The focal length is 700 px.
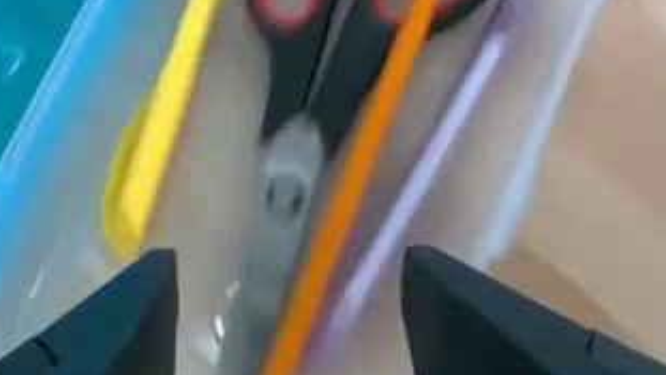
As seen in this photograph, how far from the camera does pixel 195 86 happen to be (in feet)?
0.75

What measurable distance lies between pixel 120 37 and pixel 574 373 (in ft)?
0.63

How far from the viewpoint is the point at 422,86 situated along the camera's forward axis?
22.3 cm

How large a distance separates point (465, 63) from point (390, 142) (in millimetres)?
33

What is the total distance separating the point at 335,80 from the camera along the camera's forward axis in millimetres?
212

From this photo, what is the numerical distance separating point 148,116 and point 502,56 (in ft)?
0.36

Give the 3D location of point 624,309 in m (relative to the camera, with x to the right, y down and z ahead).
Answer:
(0.081, 0.034, 0.209)

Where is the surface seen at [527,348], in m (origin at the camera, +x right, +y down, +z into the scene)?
(0.020, 0.017, 0.076)

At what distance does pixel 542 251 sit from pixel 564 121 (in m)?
0.04

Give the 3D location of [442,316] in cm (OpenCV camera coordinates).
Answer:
(1.4, 1.7, 9.3)

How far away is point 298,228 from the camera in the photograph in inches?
8.25

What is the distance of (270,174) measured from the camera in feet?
0.70

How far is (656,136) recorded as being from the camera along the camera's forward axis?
218 millimetres

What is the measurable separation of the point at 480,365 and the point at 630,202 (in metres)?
0.15

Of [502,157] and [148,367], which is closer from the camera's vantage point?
[148,367]

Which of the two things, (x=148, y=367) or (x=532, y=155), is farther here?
(x=532, y=155)

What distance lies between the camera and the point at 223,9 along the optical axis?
0.23 metres

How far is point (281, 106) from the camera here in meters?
0.21

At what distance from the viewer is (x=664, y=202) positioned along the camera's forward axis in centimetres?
21.4

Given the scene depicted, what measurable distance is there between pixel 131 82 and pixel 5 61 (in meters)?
0.06
